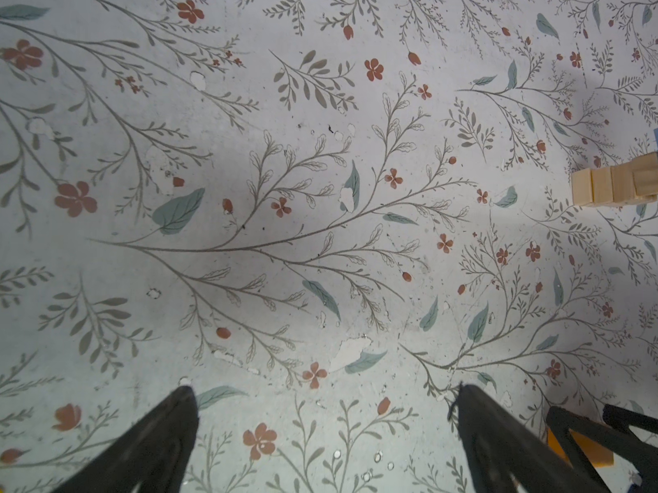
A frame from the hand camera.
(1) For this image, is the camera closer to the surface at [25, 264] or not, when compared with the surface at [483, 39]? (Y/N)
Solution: Y
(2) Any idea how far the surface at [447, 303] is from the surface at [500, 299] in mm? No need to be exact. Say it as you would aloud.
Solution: fifty-three millimetres
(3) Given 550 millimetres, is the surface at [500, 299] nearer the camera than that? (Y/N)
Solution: Y
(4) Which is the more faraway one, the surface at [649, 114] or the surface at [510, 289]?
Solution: the surface at [649, 114]
